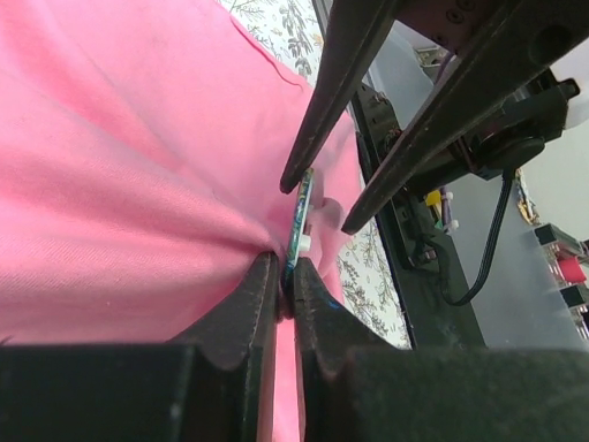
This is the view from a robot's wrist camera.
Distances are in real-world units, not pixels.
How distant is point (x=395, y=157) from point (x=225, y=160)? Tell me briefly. Looks like 0.145 m.
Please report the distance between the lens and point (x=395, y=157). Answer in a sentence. It's roughly 0.135 m from the lens.
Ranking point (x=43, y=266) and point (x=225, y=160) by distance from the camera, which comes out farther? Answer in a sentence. Point (x=225, y=160), it's more distant.
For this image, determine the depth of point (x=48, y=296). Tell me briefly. About 0.137 m from the camera.
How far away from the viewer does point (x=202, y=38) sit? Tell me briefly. 0.293 m.
